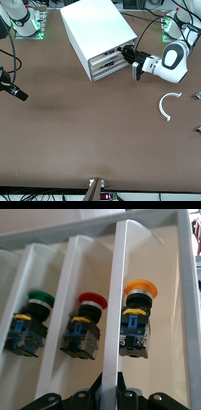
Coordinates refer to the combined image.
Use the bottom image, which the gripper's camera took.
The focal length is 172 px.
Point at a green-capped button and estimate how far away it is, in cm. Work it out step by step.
Location: (30, 324)
Endpoints: (21, 355), (40, 291)
Size in the image = sqrt((40 - 21)^2 + (355 - 291)^2) = 67 px
Real size ≈ 7.8 cm
Depth = focal length * real size / size in the image = 172 * 7.8 / 67 = 20.0 cm
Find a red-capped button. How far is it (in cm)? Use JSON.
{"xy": [85, 328], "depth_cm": 18.6}
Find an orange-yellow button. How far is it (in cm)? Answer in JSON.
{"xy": [136, 323], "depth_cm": 16.8}
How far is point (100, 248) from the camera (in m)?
0.225
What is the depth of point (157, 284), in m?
0.265
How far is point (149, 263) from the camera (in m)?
0.231
